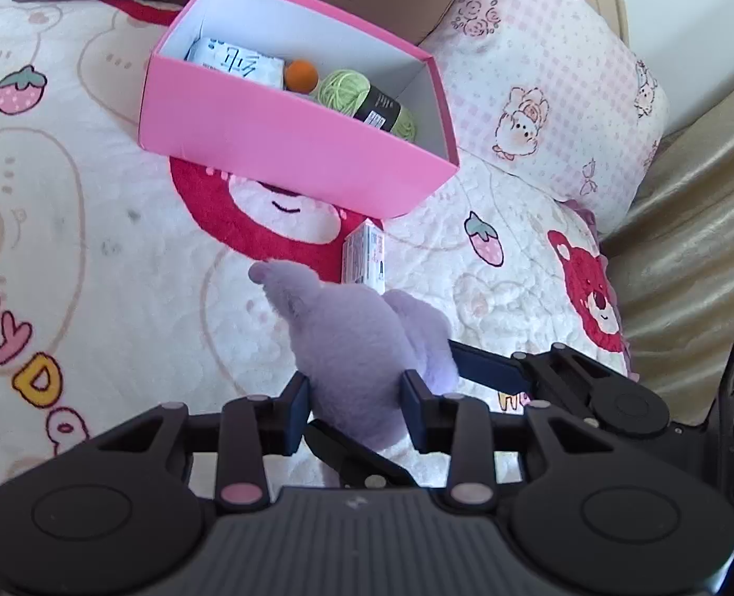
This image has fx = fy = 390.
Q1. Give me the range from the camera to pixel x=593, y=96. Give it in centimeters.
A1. 56.3

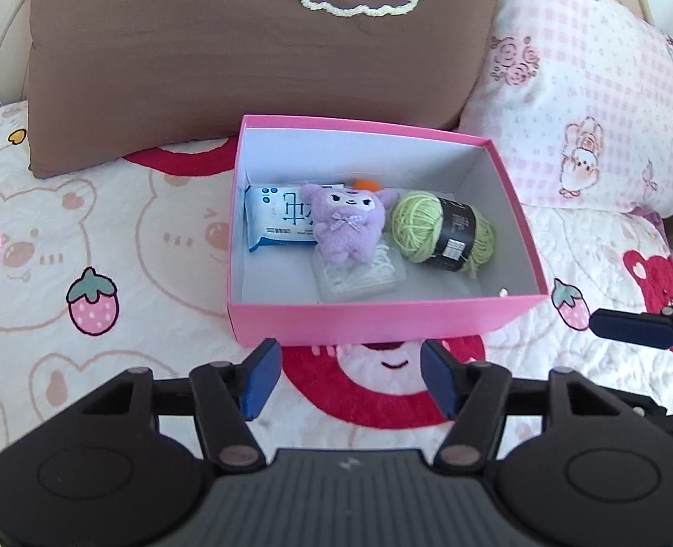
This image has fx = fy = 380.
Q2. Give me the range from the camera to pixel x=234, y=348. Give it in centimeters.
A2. 34.8

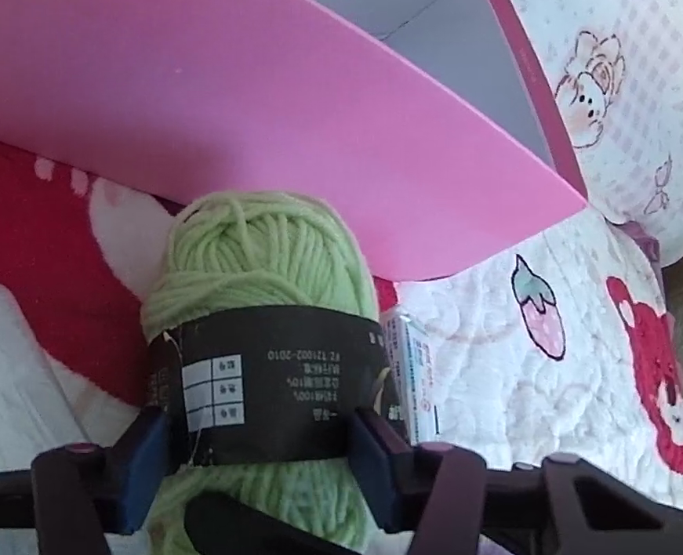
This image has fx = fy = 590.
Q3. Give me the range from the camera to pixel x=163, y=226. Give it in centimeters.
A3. 22.1

